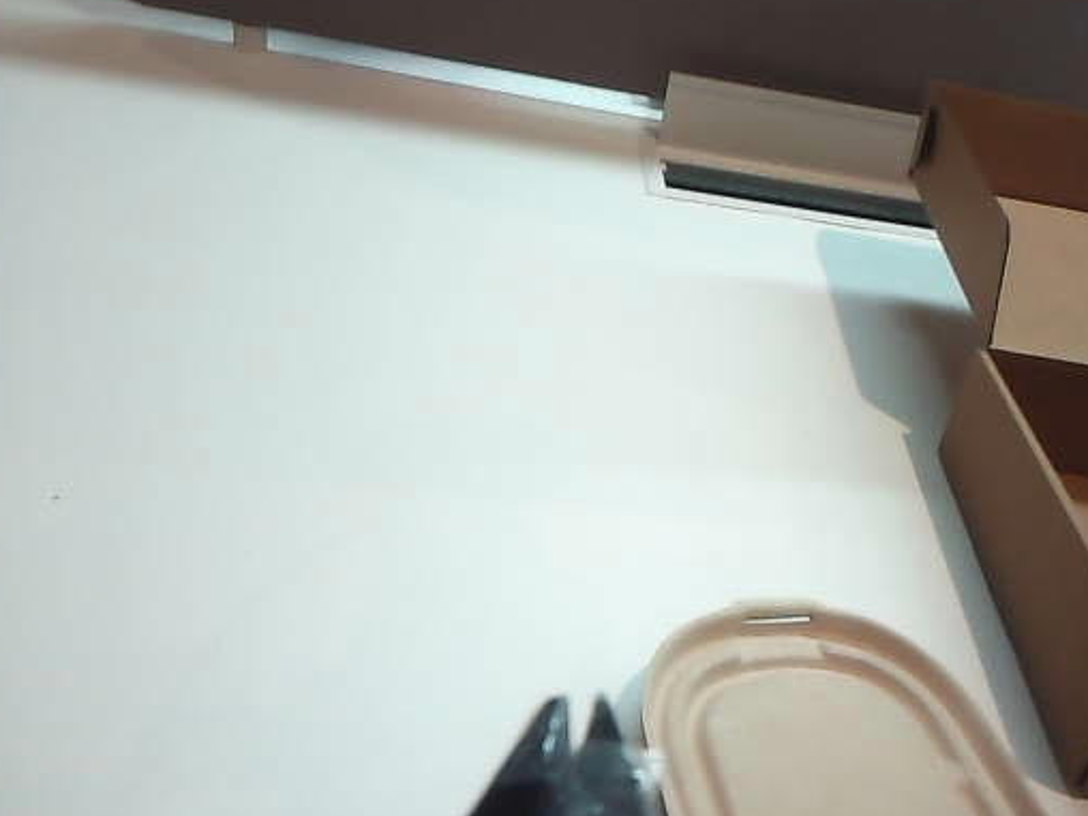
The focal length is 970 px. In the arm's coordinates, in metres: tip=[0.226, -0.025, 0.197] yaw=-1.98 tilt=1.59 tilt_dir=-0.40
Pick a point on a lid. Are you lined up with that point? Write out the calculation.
Lid: pixel (810, 731)
Spot straight below the gripper: below the image
Offset right in the image ~ 0.085 m
Offset up in the image ~ 0.158 m
Image right, in the arm's axes = (cos(yaw), sin(yaw)) = (cos(-1.98), sin(-1.98)) = (-0.398, -0.917)
Image up, in the arm's axes = (-sin(yaw), cos(yaw)) = (0.917, -0.398)
Move = offset right * image right + offset up * image up = 0.085 * (-0.398, -0.917) + 0.158 * (0.917, -0.398) = (0.111, -0.141) m
New position = tip + move = (0.226, -0.025) + (0.111, -0.141) = (0.337, -0.166) m
Length of the move = sqrt(0.111**2 + (-0.141)**2) = 0.179 m
Lined up (within 0.02 m)? 0.179 >= 0.02, so no
